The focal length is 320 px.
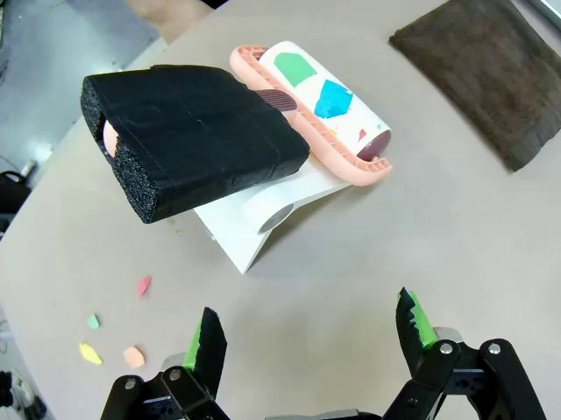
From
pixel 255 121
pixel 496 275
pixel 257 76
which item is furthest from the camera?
pixel 496 275

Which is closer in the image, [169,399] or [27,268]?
[169,399]

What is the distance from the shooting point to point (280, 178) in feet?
0.503

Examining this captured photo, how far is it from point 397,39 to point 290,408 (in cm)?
33.1

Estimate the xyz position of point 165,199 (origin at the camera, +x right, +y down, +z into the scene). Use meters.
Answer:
(-0.041, -0.009, 0.101)

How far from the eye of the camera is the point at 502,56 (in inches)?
8.68

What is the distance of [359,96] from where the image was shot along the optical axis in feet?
0.808

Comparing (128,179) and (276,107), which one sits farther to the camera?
(276,107)

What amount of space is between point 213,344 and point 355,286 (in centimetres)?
13.6

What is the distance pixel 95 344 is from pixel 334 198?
0.877 feet

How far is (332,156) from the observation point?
168 millimetres

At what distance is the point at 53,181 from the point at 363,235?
13.15 inches

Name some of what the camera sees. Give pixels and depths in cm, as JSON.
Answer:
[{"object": "lint roller", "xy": [329, 97], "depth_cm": 17.6}]

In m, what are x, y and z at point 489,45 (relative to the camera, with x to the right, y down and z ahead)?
(0.194, -0.173, 0.223)

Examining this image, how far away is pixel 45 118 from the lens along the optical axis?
3.390 ft

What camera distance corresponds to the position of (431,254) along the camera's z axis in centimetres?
22.4

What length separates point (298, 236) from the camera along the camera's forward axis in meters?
0.241

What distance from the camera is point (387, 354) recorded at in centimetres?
22.1
